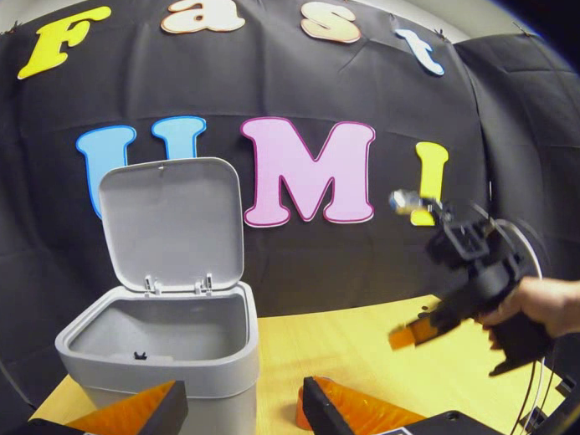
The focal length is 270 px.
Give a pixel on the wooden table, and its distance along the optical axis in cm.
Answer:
(360, 345), 60.2 cm

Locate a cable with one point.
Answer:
[531,396]

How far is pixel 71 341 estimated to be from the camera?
0.563ft

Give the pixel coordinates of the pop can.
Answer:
(300,414)

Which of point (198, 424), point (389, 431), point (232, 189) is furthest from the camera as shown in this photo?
point (232, 189)

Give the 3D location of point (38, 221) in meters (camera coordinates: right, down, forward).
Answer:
(-0.707, -0.022, 0.512)

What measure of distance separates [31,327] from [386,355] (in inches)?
42.76

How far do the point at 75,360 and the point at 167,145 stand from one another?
56.0 centimetres

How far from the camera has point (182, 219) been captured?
33.8cm

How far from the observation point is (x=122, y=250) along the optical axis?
1.056 ft

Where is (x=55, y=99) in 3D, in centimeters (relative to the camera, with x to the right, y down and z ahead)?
(-59.8, -41.2, 44.8)

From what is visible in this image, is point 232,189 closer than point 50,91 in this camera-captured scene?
Yes

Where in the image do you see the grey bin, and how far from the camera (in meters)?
(209, 379), 0.175 meters

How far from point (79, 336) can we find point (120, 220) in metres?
0.19

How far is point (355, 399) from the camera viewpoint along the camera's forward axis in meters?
0.10

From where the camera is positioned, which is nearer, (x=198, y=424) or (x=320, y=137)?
(x=198, y=424)

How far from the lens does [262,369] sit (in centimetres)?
51.3

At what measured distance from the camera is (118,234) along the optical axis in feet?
1.04

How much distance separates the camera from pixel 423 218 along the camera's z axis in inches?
30.69

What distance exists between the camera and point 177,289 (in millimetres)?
348

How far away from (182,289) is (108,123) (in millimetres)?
521
